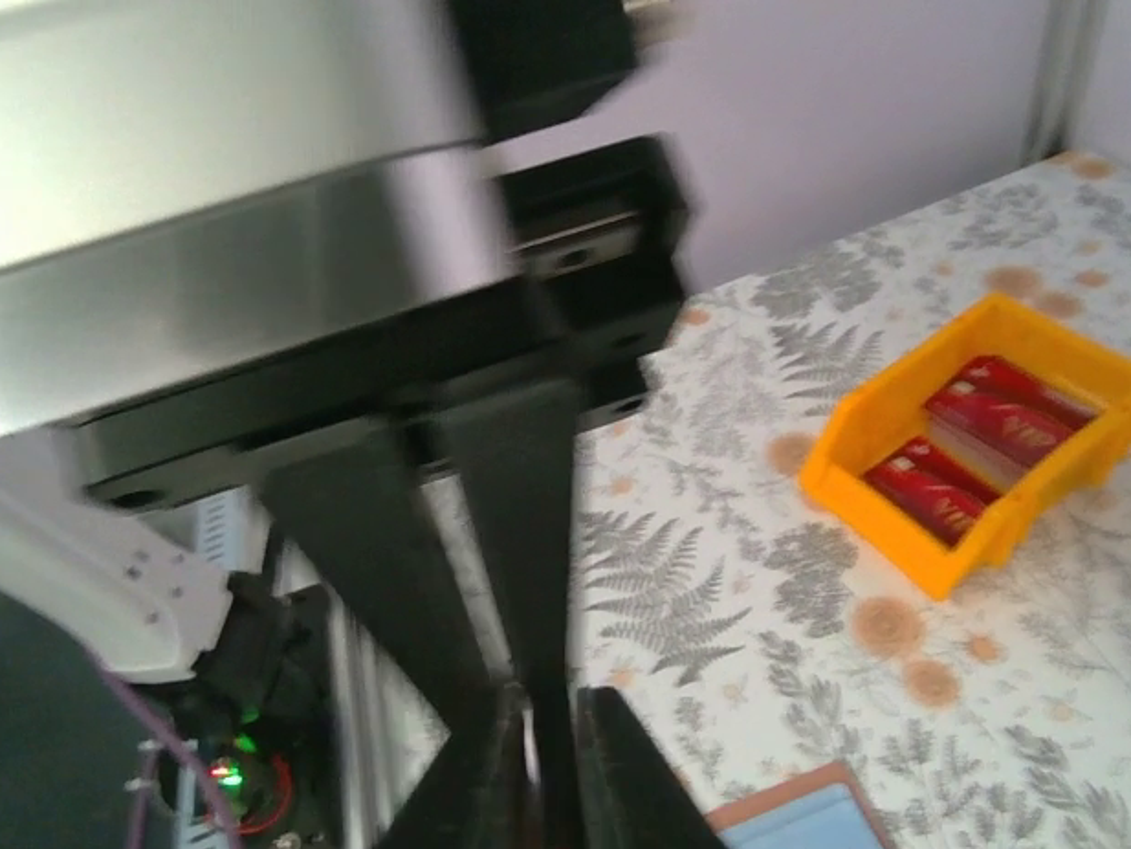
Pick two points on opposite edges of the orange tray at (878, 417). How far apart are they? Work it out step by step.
Physical size: about 18.3 cm
Edges: (860, 532), (1093, 342)
Apparent size = sqrt((1093 - 860)^2 + (532 - 342)^2) = 301 px
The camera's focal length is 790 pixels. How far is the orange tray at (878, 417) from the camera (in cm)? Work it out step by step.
Distance = focal length * physical size / apparent size = 790 * 18.3 / 301 = 48.0 cm
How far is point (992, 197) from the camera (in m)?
0.694
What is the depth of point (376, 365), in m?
0.104
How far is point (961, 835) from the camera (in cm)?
40.8
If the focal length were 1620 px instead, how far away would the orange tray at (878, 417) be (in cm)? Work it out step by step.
Distance = focal length * physical size / apparent size = 1620 * 18.3 / 301 = 98.5 cm
